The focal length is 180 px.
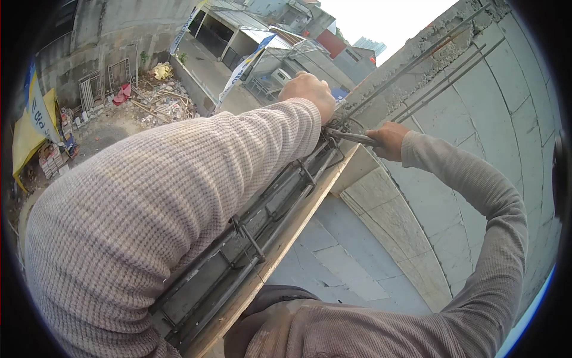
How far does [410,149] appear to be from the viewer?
0.309 meters

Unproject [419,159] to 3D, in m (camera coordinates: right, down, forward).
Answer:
(0.268, -0.034, 0.300)

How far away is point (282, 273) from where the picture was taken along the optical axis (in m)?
1.243

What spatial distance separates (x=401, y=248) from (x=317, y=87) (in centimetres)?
74.6

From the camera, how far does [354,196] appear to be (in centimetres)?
62.5

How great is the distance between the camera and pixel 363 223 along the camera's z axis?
67.4 cm

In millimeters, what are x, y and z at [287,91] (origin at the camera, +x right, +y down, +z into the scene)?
(0, -120, 240)

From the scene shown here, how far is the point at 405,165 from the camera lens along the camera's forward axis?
0.343 m

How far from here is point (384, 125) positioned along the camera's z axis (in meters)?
0.357

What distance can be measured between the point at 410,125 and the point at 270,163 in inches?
22.74

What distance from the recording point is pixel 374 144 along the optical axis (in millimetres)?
388

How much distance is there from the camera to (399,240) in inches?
24.42

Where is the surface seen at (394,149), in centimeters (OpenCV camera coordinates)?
(22.6, -5.7, 33.9)

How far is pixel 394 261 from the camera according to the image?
69.4 centimetres
